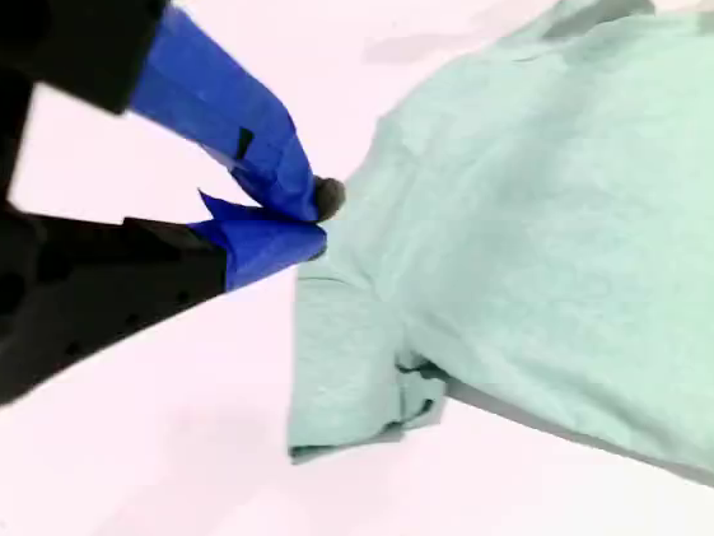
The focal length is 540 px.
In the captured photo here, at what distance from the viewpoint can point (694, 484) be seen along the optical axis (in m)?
0.150

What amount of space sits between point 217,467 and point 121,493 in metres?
0.048

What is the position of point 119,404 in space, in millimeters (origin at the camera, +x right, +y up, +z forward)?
(-113, -71, 270)

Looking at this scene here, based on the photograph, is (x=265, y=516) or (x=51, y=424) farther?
(x=51, y=424)

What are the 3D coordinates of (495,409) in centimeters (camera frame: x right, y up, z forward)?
(4.6, -5.2, 18.4)

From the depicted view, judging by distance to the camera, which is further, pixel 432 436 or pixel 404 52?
pixel 404 52

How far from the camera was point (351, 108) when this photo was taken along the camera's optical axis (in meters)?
0.333

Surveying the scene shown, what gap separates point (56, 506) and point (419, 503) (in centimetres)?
17.1

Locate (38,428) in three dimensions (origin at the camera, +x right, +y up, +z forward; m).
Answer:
(-0.160, -0.088, 0.289)

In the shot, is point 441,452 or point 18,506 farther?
point 18,506

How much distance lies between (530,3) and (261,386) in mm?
274

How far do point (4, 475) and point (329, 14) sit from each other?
391mm

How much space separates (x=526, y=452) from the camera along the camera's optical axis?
171mm

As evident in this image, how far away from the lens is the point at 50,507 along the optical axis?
0.830ft

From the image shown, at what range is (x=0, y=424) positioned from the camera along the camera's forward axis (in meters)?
0.306

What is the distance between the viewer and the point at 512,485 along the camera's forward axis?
0.166 meters

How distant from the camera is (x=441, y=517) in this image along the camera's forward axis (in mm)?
170

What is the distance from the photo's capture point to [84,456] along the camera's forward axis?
26.0 cm

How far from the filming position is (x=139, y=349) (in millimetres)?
288

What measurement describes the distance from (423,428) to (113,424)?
15.4 centimetres

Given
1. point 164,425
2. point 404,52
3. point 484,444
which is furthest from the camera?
point 404,52

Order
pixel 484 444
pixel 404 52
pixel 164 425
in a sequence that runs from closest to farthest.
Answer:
pixel 484 444
pixel 164 425
pixel 404 52

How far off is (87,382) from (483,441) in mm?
211
